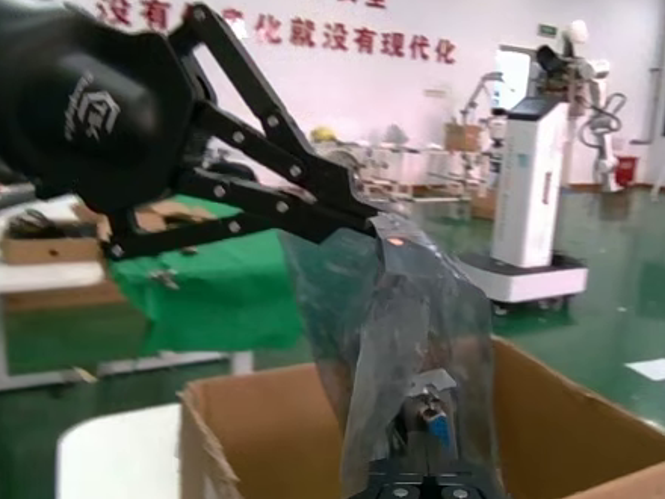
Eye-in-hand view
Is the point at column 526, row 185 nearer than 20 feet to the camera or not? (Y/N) Y.
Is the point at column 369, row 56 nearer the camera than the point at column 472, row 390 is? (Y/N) N.
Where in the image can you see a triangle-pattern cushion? Not in frame.
